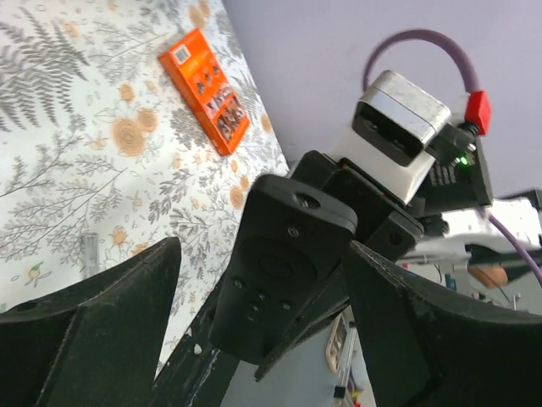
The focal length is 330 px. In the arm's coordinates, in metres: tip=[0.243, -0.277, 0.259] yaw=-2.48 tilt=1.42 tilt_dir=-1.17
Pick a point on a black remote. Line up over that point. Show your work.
Black remote: pixel (296, 232)
Going straight down, the gripper lands at: (4, 286)
Gap right in the image ≈ -0.024 m (measured in the arm's xy plane; from this camera angle, the point appears right of the landing spot)
Gap up in the image ≈ -0.004 m
Image right, in the arm's axes = (cos(yaw), sin(yaw)) = (cos(-2.48), sin(-2.48)) = (-0.789, -0.614)
Image up, in the arm's axes = (-sin(yaw), cos(yaw)) = (0.614, -0.789)
Move = gap right × image right + gap up × image up = -0.024 × (-0.789, -0.614) + (-0.004) × (0.614, -0.789) = (0.016, 0.018) m
Goal = tip + move = (0.243, -0.277) + (0.016, 0.018) = (0.259, -0.259) m
Distance to move = √(0.016² + 0.018²) = 0.024 m
Already lined up (within 0.02 m)? 0.024 ≥ 0.02, so no
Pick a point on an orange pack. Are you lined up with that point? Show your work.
Orange pack: pixel (190, 64)
Going straight down, the gripper lands at: (4, 286)
Gap right in the image ≈ 0.132 m
Gap up in the image ≈ 0.328 m
Image right, in the arm's axes = (cos(yaw), sin(yaw)) = (cos(-2.48), sin(-2.48)) = (-0.789, -0.614)
Image up, in the arm's axes = (-sin(yaw), cos(yaw)) = (0.614, -0.789)
Move = gap right × image right + gap up × image up = 0.132 × (-0.789, -0.614) + 0.328 × (0.614, -0.789) = (0.097, -0.340) m
Goal = tip + move = (0.243, -0.277) + (0.097, -0.340) = (0.340, -0.617) m
Distance to move = √(0.097² + (-0.340)²) = 0.354 m
Lined up (within 0.02 m)? 0.354 ≥ 0.02, so no
